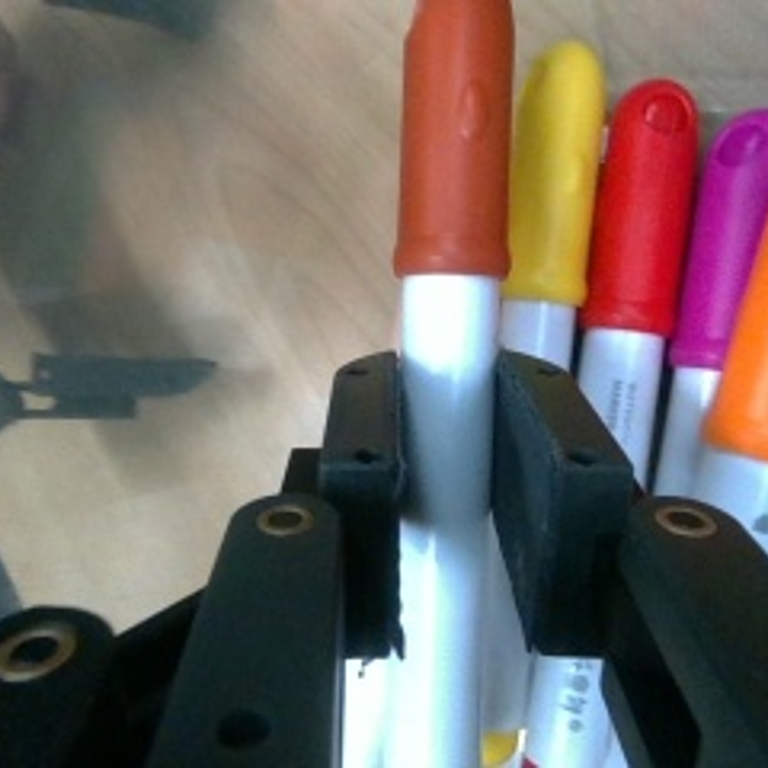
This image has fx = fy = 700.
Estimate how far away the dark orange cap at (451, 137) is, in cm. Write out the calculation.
True size ≈ 1.6 cm
Endpoints: (402, 136), (510, 139)
Apparent size = √((510 - 402)² + (139 - 136)²) = 108 px
Depth = focal length · true size / apparent size = 700 · 1.6 / 108 = 10.4 cm
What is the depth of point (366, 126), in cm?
17.1
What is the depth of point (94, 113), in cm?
20.5
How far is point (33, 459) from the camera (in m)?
0.206
